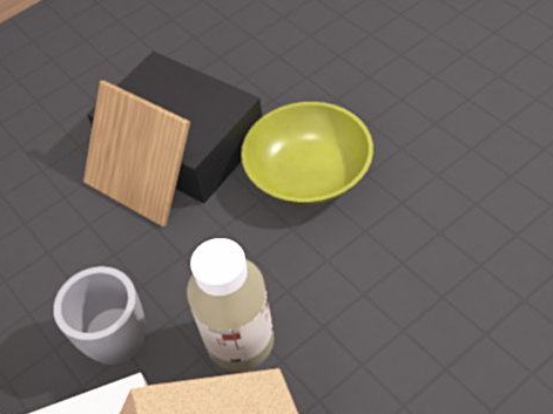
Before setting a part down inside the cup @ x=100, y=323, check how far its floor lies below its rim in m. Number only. 0.04
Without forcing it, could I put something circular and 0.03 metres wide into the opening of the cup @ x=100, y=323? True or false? True.
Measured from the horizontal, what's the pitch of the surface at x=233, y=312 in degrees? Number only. 62
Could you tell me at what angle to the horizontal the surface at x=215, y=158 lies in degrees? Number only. 90
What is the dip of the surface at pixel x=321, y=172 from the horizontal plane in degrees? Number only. 0
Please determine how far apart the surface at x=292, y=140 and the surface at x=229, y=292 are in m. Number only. 0.20
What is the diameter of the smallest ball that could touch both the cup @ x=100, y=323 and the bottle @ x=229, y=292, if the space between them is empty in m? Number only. 0.04
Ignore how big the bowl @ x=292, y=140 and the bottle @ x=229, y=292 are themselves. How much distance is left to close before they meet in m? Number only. 0.08
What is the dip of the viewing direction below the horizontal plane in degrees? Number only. 53
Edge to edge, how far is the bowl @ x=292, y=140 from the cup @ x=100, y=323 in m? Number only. 0.12
